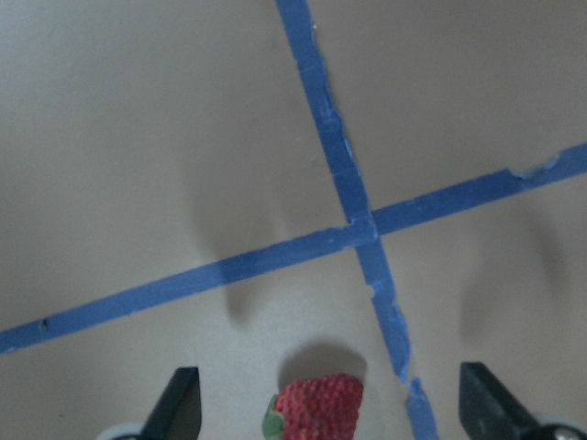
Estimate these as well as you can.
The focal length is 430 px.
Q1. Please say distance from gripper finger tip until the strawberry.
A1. approximately 0.015 m

